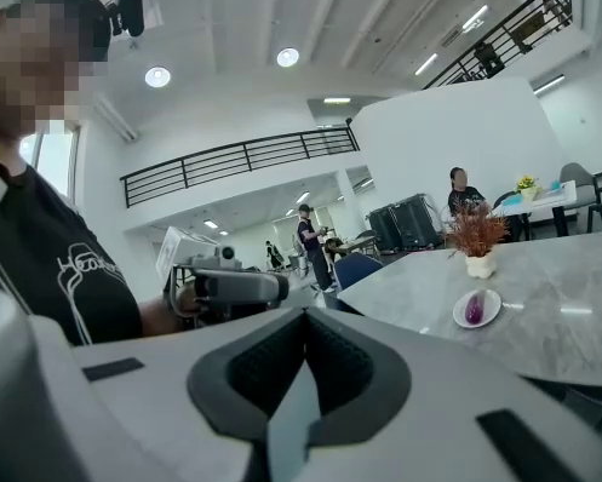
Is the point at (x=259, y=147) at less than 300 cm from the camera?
nope

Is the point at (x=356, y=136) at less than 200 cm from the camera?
nope

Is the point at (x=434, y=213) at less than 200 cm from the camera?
nope

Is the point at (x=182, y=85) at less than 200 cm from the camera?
nope

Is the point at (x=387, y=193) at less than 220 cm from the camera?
nope

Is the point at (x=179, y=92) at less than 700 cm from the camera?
yep

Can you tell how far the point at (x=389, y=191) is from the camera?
437 cm

